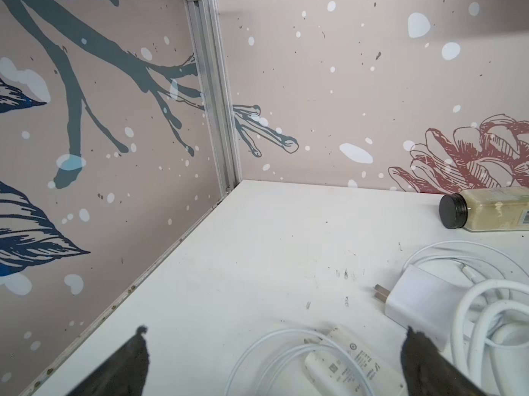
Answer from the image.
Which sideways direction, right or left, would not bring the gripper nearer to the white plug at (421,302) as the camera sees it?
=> left
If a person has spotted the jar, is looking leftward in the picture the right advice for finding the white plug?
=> yes
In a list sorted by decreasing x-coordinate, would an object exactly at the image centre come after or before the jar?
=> after
